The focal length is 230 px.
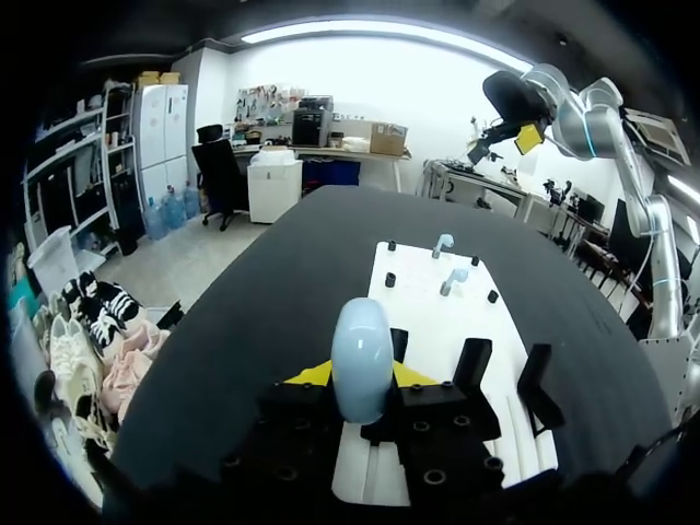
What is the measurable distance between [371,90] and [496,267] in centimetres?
296.5

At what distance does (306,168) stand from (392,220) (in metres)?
2.469

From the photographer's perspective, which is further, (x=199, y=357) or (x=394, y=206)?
(x=394, y=206)

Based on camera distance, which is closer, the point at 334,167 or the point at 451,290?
the point at 451,290

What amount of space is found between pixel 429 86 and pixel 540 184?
6.515ft

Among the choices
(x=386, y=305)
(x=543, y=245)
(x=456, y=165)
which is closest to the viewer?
(x=386, y=305)

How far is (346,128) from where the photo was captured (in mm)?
2481

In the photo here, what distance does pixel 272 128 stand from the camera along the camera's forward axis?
252.7 centimetres

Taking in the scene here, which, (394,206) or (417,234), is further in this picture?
(394,206)

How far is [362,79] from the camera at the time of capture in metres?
2.117

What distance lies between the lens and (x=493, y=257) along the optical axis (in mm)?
352

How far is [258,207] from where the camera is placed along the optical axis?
2.032 meters

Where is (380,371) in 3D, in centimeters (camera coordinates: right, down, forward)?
(0.5, 3.5, 7.9)

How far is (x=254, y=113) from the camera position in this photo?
2.401 m

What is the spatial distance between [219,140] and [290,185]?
32.37 inches

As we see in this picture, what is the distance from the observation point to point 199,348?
5.99 inches

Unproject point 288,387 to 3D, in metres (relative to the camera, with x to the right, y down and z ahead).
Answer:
(-0.030, 0.043, 0.078)

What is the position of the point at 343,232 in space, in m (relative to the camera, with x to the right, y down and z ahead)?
(-0.035, -0.068, 0.357)

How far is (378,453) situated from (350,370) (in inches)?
2.99

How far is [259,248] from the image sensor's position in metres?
0.293

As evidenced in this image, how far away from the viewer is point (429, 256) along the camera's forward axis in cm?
30.2

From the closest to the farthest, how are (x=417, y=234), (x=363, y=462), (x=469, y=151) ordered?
(x=363, y=462) → (x=469, y=151) → (x=417, y=234)

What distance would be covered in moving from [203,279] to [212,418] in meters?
1.678
